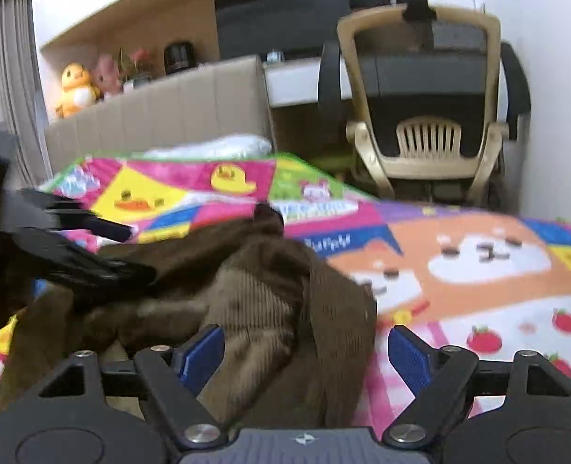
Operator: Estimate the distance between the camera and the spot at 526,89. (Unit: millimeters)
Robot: around 733 mm
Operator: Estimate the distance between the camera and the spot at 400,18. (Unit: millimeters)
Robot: around 732 mm
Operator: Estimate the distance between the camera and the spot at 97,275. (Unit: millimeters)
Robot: around 261 mm
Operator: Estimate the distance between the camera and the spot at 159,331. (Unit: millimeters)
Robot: around 268 mm
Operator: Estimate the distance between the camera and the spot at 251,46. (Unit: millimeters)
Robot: around 1601 mm
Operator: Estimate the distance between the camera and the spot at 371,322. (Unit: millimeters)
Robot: around 264 mm
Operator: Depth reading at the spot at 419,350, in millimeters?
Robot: around 99 mm
